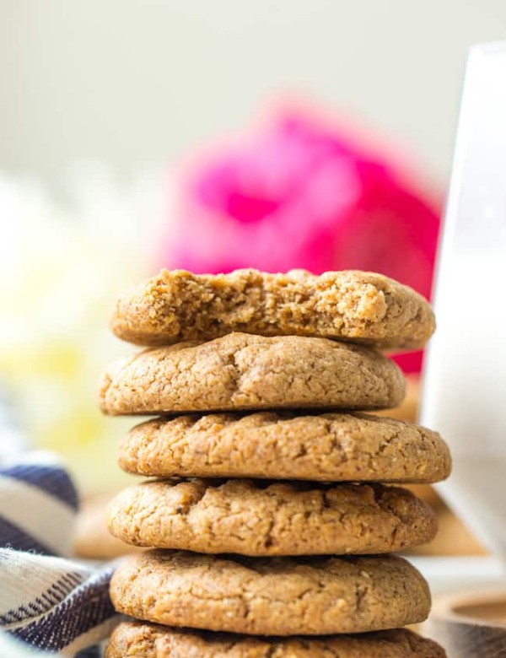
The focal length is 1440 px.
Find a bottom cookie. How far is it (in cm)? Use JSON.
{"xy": [270, 594], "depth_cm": 28.9}
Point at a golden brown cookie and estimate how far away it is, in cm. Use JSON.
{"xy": [286, 447], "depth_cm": 28.9}
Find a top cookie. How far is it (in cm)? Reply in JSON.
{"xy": [273, 307], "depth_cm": 31.3}
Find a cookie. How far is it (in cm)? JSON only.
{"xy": [271, 518], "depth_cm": 29.1}
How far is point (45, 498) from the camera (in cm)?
37.1
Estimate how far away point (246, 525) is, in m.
0.290
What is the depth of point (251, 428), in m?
0.293
